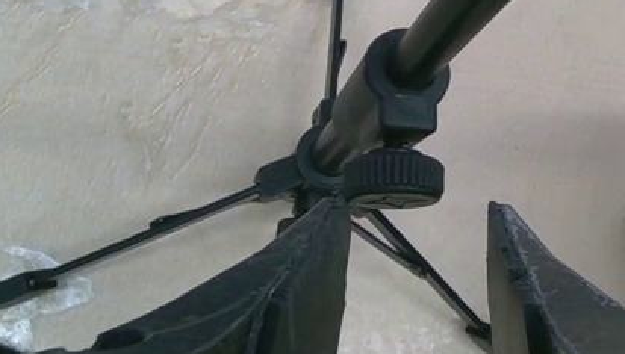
Question: What's the camera's distance to point <351, 350> (inches)?
Answer: 11.0 inches

Question: At what distance from the camera does point <436, 345> appear (inches)?
Answer: 11.2 inches

Question: Tell me how far into the scene point <410, 294> sits, measured from the camera. Use inches.
Answer: 11.3 inches

Question: Estimate depth: point <565, 109>. Use inches.
Answer: 12.6 inches

